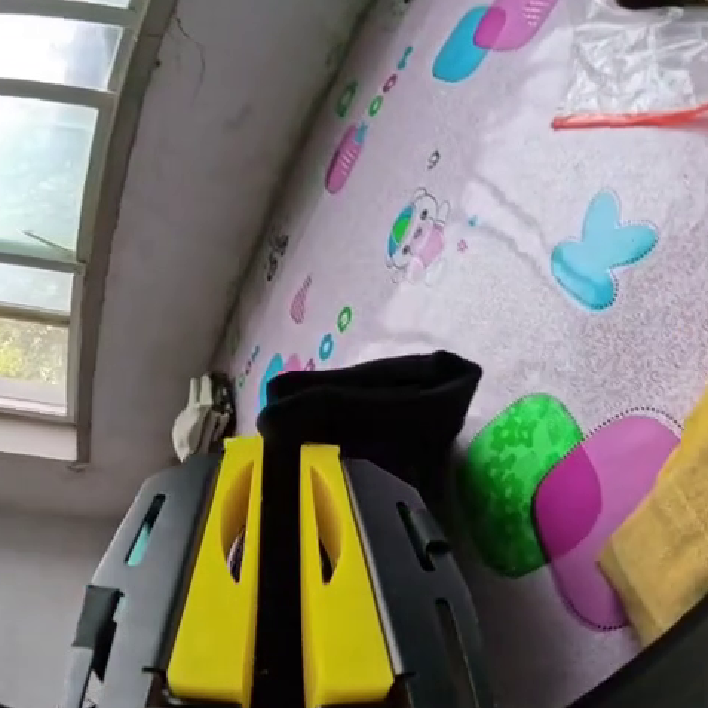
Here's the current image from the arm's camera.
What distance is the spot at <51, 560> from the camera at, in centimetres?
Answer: 172.0 cm.
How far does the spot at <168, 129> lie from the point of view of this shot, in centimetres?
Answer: 99.0 cm.
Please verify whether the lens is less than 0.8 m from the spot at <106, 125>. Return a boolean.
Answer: False
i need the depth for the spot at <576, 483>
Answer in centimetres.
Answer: 32.0 cm.
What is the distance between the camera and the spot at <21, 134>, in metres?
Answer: 1.014 m.
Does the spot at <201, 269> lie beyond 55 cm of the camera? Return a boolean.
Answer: True
